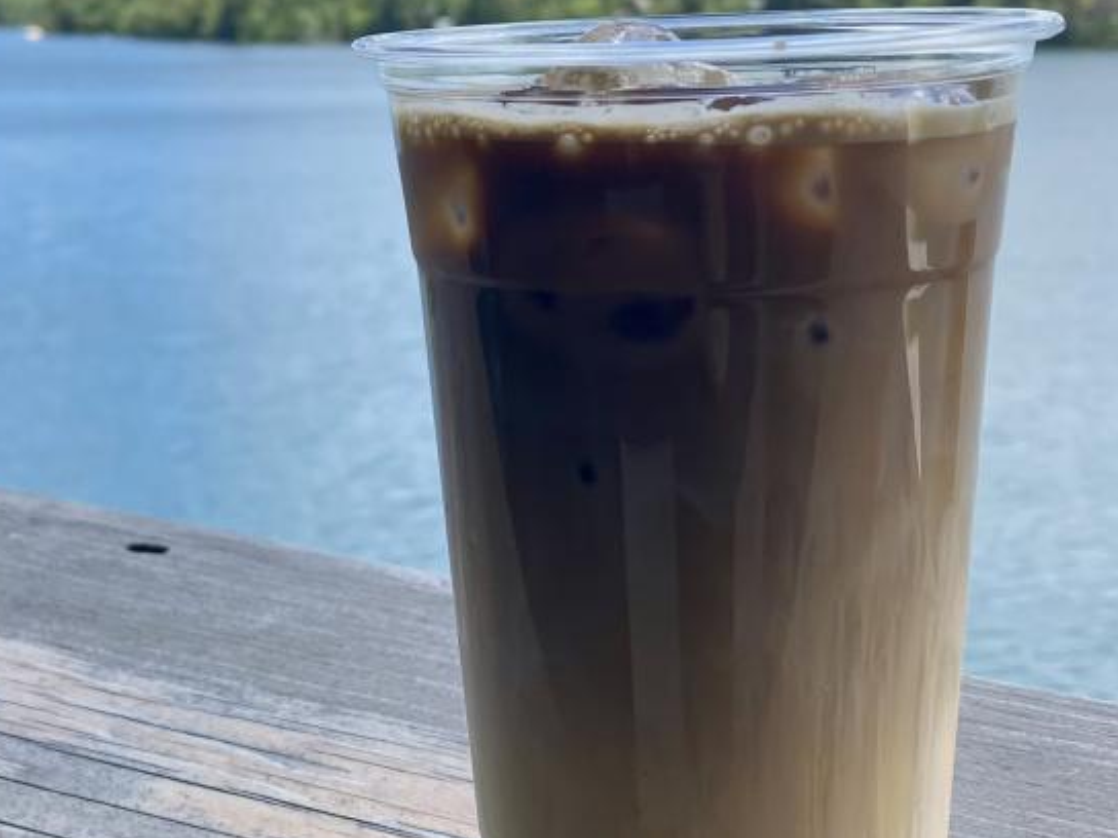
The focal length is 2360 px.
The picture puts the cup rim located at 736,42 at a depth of thirteen inches.
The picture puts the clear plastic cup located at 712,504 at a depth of twelve inches.
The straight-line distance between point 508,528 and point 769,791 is two inches.
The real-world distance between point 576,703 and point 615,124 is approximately three inches.
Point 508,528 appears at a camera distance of thirteen inches.
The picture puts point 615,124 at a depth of twelve inches.
